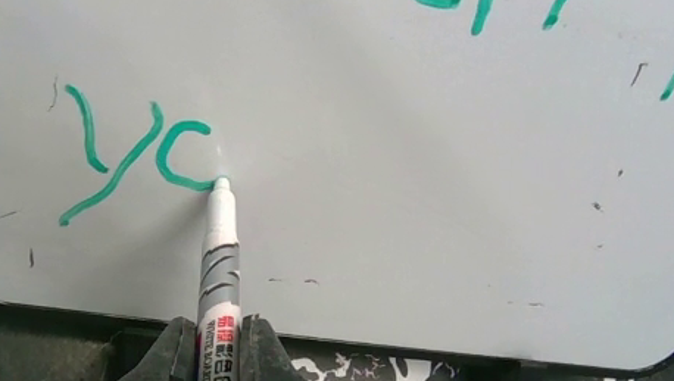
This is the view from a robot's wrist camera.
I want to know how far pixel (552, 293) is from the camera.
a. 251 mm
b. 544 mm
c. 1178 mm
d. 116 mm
a. 251 mm
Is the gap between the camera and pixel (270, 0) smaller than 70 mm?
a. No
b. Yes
a. No
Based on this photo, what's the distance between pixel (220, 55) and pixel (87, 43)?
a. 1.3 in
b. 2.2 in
a. 1.3 in
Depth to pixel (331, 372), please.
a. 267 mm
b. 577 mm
a. 267 mm
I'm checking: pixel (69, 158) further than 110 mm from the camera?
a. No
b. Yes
b. Yes
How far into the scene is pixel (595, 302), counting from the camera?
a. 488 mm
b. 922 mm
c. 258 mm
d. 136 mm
c. 258 mm
